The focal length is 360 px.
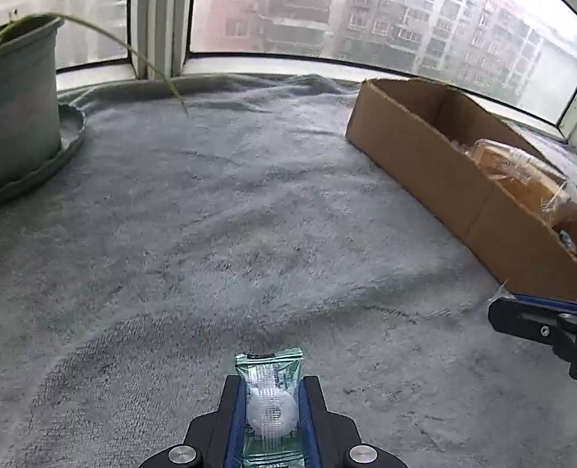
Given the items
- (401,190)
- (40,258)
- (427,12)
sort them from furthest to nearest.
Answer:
(427,12) → (401,190) → (40,258)

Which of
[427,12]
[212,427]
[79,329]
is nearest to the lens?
[212,427]

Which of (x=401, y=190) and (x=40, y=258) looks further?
(x=401, y=190)

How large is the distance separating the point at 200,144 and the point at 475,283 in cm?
23.6

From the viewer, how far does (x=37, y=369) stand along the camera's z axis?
130 mm

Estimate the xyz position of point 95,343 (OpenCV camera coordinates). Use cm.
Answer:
(-9.3, 5.0, 14.6)

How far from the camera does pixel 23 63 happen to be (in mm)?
160

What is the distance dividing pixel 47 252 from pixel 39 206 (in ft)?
0.158

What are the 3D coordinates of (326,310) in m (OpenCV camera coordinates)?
(0.020, 0.041, 0.187)

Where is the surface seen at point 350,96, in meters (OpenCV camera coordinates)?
(0.077, -0.173, 0.414)

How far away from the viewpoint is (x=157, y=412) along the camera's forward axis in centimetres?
13.2

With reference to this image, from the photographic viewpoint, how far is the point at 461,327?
197 mm

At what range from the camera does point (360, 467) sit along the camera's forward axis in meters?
0.065

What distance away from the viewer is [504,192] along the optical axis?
0.208 meters

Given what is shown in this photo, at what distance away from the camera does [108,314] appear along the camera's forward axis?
0.524 feet

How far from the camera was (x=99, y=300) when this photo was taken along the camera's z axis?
0.539ft

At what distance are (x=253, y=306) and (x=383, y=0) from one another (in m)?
0.445

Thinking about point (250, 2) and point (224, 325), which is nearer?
point (224, 325)

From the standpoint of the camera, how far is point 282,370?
0.111 metres

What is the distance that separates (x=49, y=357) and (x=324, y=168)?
9.21 inches

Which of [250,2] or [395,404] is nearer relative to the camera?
[395,404]

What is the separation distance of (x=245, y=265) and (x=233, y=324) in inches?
1.56
